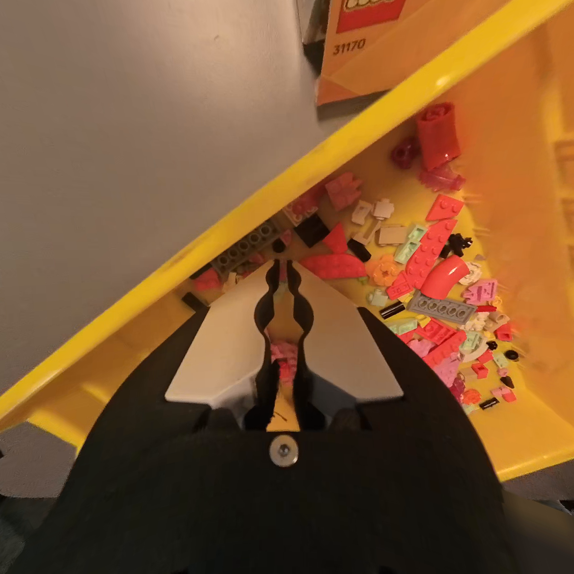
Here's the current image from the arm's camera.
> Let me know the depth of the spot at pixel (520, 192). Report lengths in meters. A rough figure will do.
0.11 m
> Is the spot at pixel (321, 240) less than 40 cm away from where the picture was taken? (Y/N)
Y
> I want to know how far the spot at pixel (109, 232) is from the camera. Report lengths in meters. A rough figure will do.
0.15 m
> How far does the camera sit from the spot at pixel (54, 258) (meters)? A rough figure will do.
0.15 m
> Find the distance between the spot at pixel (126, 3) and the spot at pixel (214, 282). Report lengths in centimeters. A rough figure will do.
13 cm
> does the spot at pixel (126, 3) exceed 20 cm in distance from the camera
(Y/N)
N
